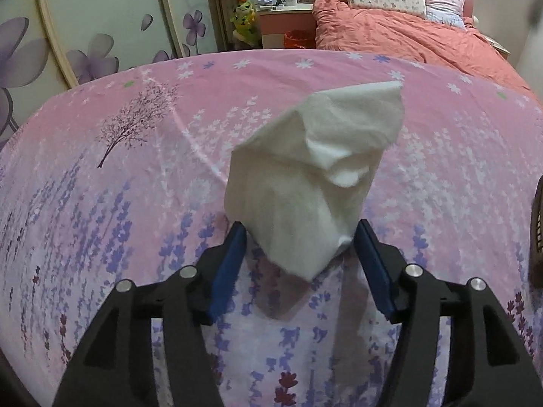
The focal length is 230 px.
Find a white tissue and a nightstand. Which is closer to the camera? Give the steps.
White tissue: at (301, 178), depth ≈ 9.4 cm
Nightstand: at (275, 23), depth ≈ 153.4 cm
Depths: 9.4 < 153.4
Answer: white tissue
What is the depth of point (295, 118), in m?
0.092
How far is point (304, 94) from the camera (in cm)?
21.3
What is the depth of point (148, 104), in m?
0.219
